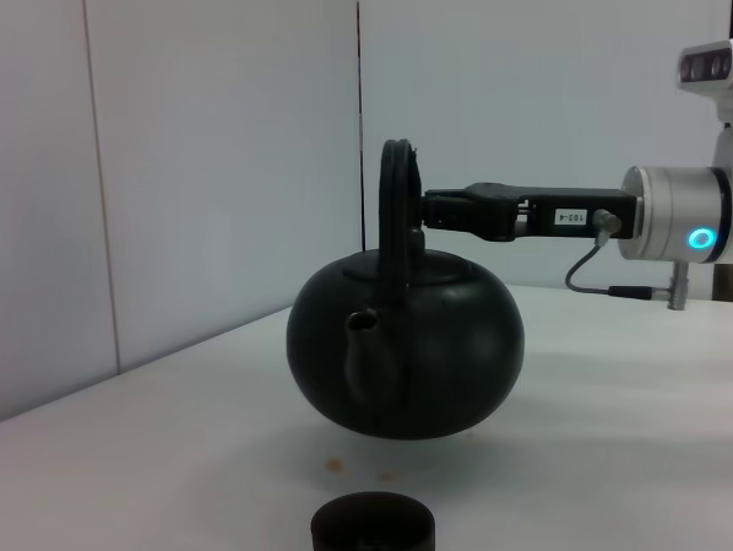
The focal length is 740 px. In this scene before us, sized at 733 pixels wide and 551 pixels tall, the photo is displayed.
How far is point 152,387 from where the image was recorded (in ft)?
1.89

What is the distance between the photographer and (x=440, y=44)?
2.828ft

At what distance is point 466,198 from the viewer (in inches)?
16.41

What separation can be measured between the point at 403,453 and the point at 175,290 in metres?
0.31

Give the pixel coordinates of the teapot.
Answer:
(406, 349)

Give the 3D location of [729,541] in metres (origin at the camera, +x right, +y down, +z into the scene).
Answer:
(0.164, 0.121, 0.344)

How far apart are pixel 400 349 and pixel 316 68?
560 millimetres

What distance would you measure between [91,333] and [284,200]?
27.6 cm

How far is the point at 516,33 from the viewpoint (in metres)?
0.82

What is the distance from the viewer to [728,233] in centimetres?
39.9

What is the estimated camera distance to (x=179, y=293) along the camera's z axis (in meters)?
0.67

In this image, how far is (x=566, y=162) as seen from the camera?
0.83 m

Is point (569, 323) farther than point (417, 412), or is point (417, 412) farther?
point (569, 323)

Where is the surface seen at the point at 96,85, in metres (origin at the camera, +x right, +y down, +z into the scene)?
(-0.207, -0.146, 0.573)

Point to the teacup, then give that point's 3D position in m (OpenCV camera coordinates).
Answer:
(373, 535), at (0.003, 0.112, 0.323)

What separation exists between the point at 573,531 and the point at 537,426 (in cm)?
12.6

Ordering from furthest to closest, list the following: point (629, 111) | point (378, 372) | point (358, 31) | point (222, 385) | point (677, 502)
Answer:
1. point (358, 31)
2. point (629, 111)
3. point (222, 385)
4. point (677, 502)
5. point (378, 372)

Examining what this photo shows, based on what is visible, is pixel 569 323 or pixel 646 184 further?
pixel 569 323

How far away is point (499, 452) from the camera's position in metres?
0.44
